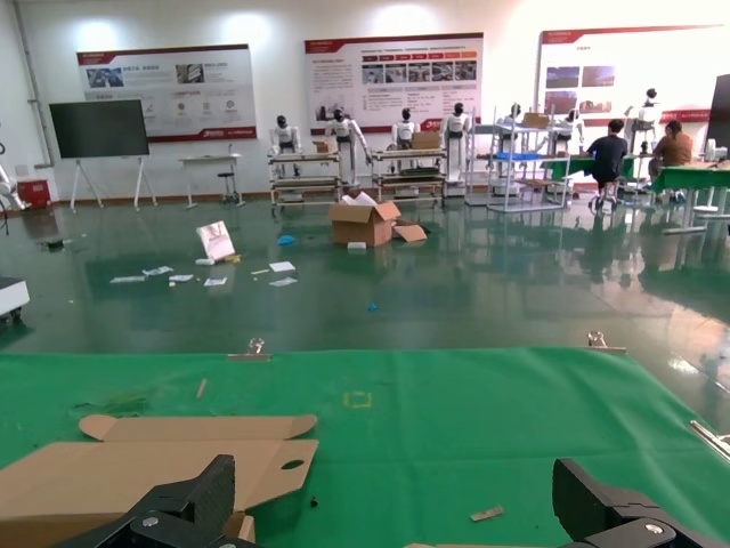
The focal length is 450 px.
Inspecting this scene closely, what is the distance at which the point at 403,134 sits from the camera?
666.9 cm

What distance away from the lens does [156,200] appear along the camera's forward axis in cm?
697.9

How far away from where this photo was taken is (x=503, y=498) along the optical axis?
0.45 metres

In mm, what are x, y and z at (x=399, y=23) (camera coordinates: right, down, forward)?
(465, -3648, 6395)

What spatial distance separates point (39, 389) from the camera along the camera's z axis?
2.221 feet

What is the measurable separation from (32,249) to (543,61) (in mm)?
6807

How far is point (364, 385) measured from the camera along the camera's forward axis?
2.186ft

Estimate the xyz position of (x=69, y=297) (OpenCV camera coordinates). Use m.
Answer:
(-2.377, 0.165, 3.524)

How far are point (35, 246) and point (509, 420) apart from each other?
5.87 metres

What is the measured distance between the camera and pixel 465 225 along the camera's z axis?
5.56 m

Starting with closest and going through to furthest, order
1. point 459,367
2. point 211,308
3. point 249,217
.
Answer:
point 459,367 → point 211,308 → point 249,217

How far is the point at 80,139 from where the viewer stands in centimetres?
619.2

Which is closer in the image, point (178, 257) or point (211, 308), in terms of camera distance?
point (211, 308)

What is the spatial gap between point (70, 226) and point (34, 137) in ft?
4.69

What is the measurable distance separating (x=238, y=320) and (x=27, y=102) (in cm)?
532.1

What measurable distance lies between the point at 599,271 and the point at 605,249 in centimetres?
78.2

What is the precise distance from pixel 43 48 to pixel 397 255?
5622 millimetres

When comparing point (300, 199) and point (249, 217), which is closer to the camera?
point (249, 217)

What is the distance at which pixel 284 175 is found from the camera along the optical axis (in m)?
6.73

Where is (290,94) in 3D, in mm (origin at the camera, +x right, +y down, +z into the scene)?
(-1138, -2689, 6566)

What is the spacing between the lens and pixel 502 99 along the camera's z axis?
21.554 ft

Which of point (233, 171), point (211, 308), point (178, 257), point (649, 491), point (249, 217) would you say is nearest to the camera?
point (649, 491)

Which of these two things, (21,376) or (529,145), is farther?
(529,145)
